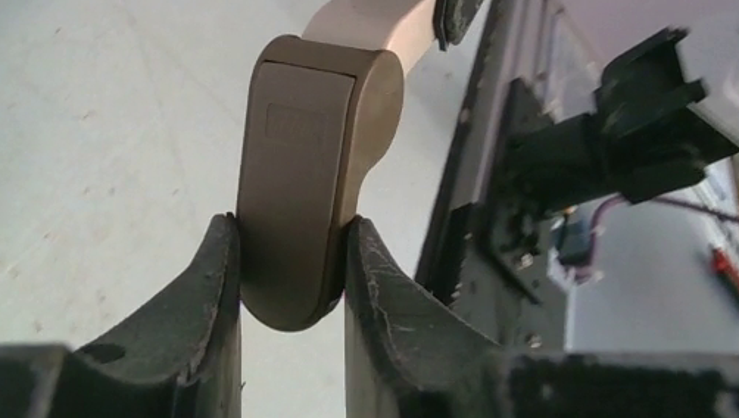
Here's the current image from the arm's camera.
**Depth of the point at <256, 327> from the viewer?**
~8.3cm

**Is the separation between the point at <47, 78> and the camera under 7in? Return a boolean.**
false

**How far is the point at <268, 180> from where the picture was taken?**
~13.7cm

